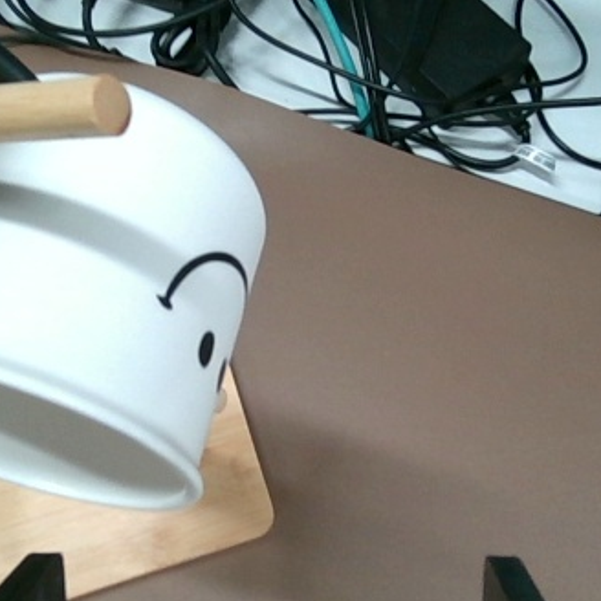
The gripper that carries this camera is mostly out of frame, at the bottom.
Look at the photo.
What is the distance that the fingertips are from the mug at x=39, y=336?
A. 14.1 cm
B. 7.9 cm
B

